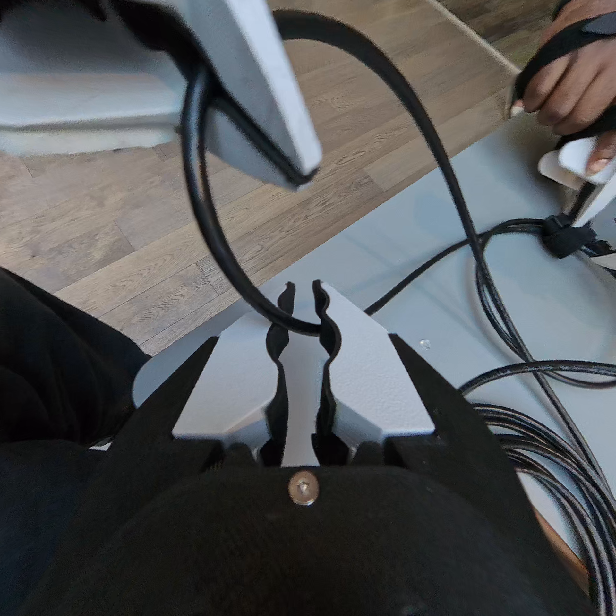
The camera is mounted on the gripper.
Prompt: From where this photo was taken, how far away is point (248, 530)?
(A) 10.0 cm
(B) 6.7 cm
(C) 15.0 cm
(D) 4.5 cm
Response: D

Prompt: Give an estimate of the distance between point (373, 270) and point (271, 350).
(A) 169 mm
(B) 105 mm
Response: A

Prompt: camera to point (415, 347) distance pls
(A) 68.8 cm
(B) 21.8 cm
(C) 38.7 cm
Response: B

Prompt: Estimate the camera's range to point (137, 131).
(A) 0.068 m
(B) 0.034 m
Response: A

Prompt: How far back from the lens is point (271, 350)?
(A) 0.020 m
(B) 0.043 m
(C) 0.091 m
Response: C

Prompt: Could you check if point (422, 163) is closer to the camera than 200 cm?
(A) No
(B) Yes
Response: B

